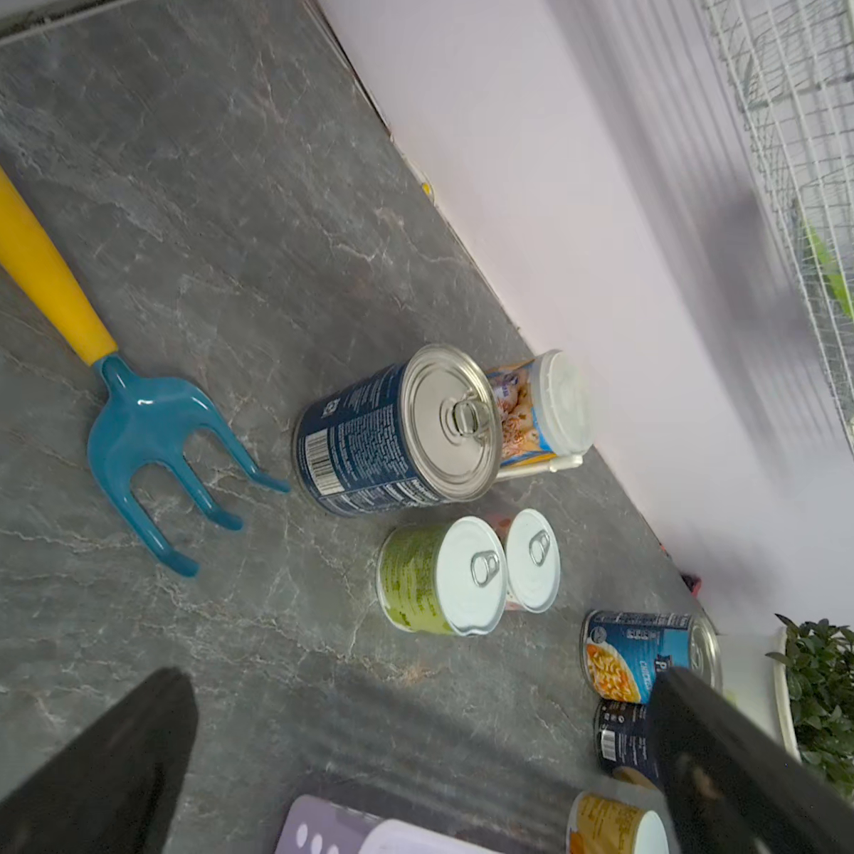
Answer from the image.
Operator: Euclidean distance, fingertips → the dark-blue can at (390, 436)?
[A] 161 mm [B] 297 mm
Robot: A
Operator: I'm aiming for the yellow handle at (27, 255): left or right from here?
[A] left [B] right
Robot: A
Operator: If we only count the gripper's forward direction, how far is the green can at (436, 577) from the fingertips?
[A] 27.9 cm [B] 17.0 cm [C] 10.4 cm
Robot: B
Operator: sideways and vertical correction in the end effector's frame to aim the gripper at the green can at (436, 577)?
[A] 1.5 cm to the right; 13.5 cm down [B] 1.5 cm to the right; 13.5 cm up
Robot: A
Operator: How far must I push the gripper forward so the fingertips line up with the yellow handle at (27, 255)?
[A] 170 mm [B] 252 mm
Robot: A
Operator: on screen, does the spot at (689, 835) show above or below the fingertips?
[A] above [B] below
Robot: B
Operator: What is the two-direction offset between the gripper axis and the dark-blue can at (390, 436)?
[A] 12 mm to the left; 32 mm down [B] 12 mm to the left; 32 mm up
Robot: A
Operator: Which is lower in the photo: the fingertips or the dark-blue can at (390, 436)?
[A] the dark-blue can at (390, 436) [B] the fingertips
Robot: B
